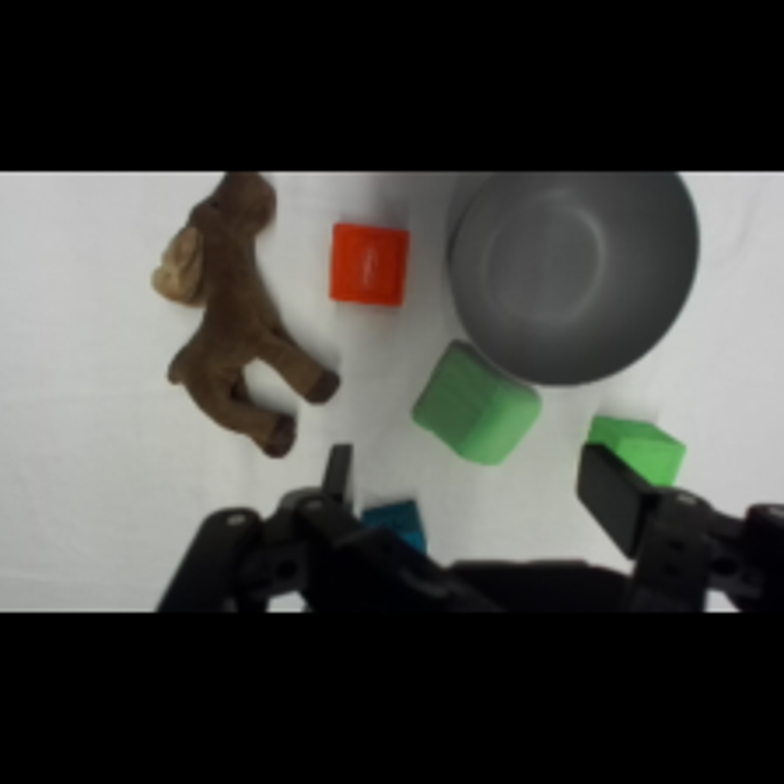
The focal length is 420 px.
From the camera's view, which side of the red-orange block near [369, 264] should you push, right or left, to slide it away from the deer?
(A) left
(B) right
A
To spot the deer near the end of an edge-to-edge sweep of the photo, should the sweep begin at the right or left edge?
(A) right
(B) left
A
Which side edge of the image is the grey bowl near [568, 271] not close to, right or left?
(A) left
(B) right
A
